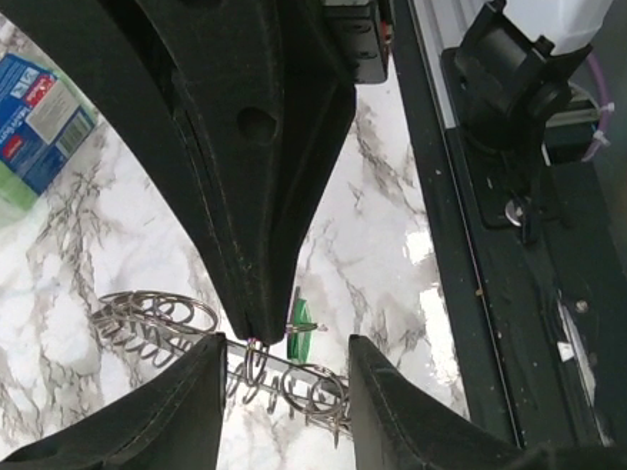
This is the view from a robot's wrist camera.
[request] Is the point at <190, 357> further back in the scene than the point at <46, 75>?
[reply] No
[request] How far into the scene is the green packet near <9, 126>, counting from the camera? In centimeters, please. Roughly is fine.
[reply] 48 cm
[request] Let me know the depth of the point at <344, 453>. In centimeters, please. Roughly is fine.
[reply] 44 cm
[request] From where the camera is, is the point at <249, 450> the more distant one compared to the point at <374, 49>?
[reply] Yes
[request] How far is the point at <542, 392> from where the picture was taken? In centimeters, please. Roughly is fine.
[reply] 45 cm
